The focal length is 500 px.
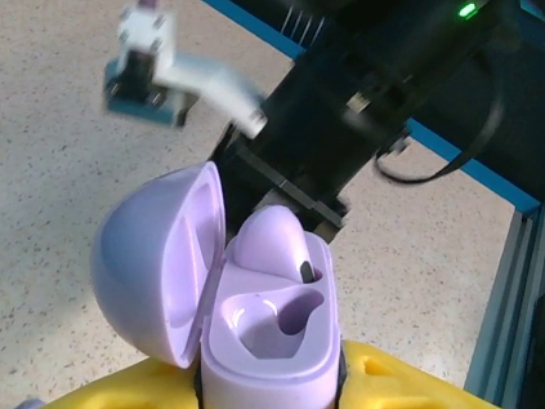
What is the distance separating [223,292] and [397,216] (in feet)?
1.707

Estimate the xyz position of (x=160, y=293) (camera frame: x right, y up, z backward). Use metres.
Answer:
(-0.014, -0.011, -0.064)

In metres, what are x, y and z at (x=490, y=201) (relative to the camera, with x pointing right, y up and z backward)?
(0.289, 0.004, -0.671)

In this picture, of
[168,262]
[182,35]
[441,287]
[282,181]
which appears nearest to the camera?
[168,262]

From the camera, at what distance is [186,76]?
216 mm

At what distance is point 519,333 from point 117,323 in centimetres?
54.4

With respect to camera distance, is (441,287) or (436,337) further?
(441,287)

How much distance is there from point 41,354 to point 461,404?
33.1 centimetres

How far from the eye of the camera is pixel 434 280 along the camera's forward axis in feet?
1.723

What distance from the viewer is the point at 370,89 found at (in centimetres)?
20.9

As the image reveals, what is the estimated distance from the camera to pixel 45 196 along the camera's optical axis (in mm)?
422

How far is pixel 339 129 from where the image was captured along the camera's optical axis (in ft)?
0.703

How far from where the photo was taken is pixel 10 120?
1.526 feet

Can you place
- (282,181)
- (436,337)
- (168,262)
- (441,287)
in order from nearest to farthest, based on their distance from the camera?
(168,262), (282,181), (436,337), (441,287)

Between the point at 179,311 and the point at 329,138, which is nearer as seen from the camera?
the point at 179,311

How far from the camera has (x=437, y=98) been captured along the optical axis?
29.10 inches

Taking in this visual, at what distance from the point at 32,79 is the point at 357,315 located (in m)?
0.405

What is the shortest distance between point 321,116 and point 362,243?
0.329 meters

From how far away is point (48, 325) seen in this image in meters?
0.349

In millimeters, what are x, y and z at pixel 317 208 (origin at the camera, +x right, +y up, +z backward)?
(19, -2, -211)

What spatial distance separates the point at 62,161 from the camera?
1.492ft

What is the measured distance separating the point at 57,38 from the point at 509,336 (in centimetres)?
59.8

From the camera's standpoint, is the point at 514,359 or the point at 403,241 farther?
the point at 403,241
